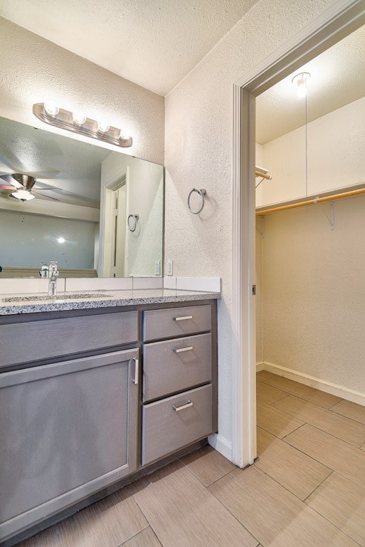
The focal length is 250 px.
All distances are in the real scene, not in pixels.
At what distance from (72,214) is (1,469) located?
1.33 m

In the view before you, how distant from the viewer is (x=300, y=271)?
2455mm

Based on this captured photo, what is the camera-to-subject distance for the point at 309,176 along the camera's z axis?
7.71ft

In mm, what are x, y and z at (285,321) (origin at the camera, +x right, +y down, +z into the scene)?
(1058, 492, 2561)

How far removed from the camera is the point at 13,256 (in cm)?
143

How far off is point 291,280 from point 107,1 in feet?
8.04

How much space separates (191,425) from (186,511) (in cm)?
34

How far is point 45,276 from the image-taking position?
1.50 metres

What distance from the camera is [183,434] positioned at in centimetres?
131

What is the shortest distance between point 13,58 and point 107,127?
0.58 metres

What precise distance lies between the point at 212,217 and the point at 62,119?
3.69ft

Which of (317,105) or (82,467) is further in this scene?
(317,105)

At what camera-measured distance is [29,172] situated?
4.91ft

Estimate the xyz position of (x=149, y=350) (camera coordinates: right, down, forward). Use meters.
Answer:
(-0.16, 0.37, 1.20)

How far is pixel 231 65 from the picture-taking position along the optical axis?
4.81 feet

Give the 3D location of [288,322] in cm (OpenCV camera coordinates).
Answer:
(108, 49, 254)

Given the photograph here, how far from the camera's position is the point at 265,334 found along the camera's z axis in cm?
274

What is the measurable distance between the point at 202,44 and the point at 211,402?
2.19 m

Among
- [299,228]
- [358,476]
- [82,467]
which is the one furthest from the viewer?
[299,228]

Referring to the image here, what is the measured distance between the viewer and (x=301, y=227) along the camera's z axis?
8.07 ft

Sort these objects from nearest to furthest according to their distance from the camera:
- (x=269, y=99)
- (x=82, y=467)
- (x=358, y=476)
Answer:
(x=82, y=467) < (x=358, y=476) < (x=269, y=99)

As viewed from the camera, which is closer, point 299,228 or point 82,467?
point 82,467
